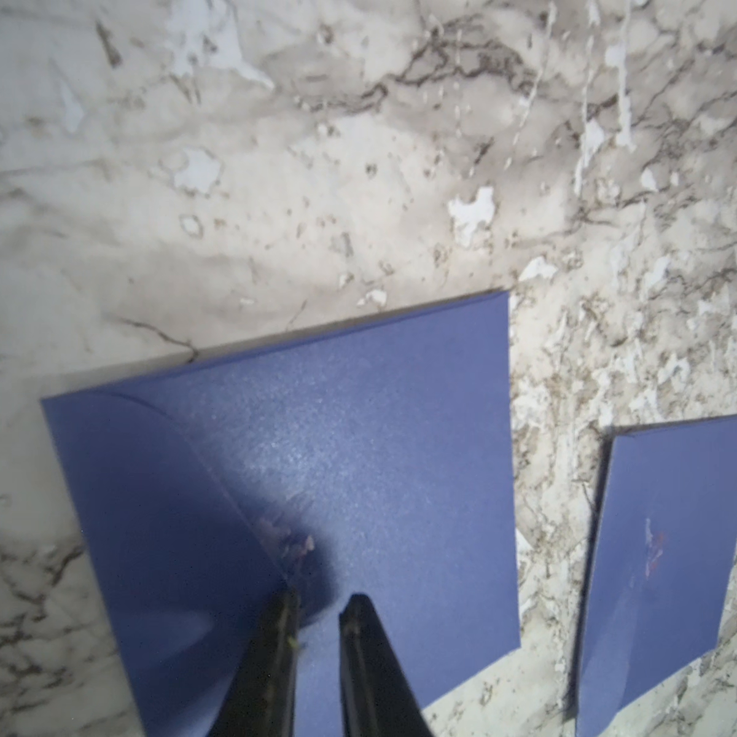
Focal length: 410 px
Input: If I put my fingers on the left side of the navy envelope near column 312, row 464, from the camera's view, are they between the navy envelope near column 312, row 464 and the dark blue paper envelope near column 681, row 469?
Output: No
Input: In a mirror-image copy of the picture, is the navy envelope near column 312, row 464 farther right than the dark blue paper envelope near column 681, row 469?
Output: Yes
